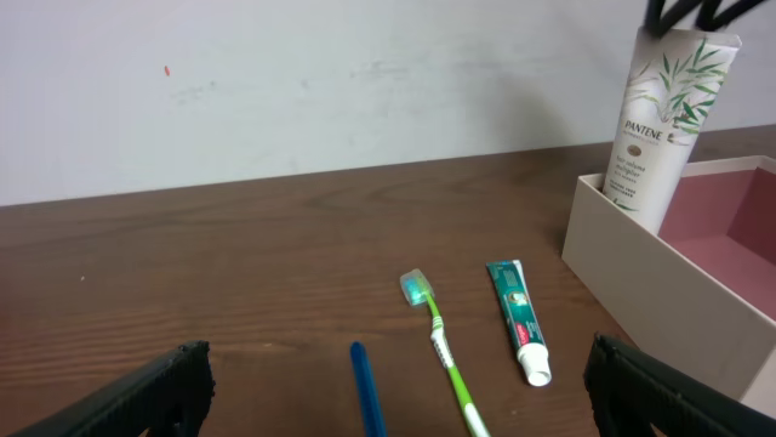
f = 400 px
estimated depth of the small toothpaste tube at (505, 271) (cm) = 37
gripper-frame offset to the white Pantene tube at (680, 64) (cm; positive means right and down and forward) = [19, -5, 21]
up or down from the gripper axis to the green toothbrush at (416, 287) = down
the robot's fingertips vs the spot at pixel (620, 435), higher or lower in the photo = higher
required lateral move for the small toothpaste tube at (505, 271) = right
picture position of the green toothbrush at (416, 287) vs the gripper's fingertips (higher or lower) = higher
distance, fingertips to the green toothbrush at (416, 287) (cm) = 27
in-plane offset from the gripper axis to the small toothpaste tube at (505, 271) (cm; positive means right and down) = [11, 13]
